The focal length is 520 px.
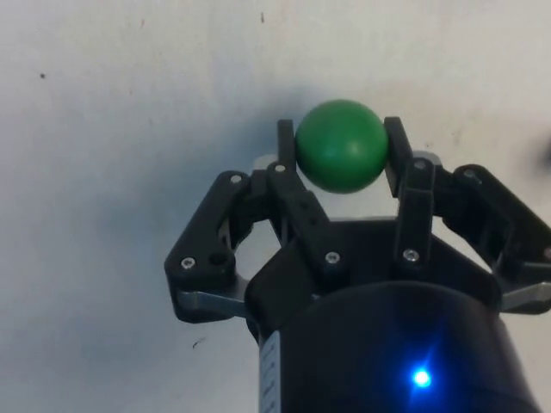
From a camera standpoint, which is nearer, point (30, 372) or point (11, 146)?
point (11, 146)

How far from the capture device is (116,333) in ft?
1.274

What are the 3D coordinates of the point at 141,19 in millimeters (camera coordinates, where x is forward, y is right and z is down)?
(255, -65, -95)

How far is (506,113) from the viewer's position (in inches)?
11.96

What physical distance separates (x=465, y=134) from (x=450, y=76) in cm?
4.0

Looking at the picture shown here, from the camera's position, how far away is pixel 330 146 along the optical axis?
0.204 meters

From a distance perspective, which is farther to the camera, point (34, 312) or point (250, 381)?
point (250, 381)

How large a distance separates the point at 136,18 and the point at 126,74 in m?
0.029

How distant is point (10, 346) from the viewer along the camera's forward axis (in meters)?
0.386

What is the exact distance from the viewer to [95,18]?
253mm

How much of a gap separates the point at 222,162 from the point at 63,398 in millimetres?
260

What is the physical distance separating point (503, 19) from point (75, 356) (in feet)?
1.190

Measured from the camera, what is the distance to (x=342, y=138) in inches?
8.00

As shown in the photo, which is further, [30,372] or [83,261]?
[30,372]

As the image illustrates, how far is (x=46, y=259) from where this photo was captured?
1.115 ft

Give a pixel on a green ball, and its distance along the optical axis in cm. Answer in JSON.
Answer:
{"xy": [340, 144], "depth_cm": 20.3}

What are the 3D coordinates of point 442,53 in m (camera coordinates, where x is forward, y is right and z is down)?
(0.279, 0.088, -0.086)

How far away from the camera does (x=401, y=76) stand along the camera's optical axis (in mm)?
284
